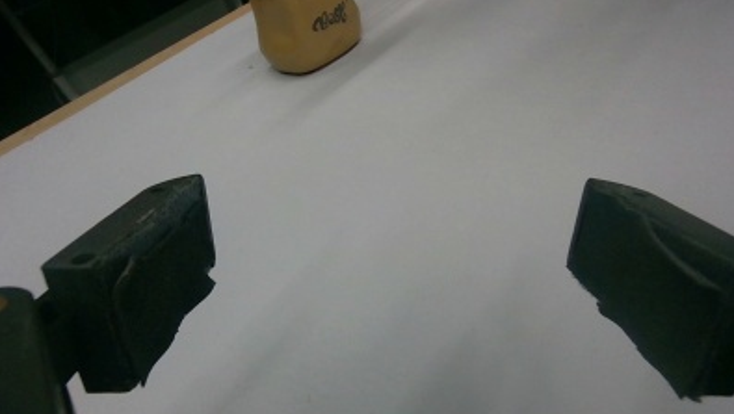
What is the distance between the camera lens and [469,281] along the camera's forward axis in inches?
6.27

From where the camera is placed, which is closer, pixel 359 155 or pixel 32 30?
pixel 359 155

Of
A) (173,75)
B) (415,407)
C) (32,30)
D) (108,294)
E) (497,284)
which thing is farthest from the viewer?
(32,30)

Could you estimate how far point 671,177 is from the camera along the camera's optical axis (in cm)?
17.5

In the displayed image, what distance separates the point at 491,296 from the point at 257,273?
4.06 inches

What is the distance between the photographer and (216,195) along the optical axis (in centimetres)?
23.4

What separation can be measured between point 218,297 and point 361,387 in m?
0.080

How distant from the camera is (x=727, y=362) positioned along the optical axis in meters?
0.062

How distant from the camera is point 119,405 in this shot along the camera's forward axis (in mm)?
152

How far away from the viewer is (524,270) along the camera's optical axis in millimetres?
158

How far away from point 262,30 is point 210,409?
26.3 centimetres

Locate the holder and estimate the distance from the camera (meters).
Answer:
(305, 30), 0.293 meters

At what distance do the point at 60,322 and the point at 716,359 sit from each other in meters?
0.104

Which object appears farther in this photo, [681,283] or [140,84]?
[140,84]

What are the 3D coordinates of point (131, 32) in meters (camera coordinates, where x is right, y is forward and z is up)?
(-0.874, 1.480, 0.647)

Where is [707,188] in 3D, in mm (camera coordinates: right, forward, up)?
(140, 167, 8)

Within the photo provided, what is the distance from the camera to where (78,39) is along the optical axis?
1.368 m

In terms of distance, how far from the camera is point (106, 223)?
0.076 m
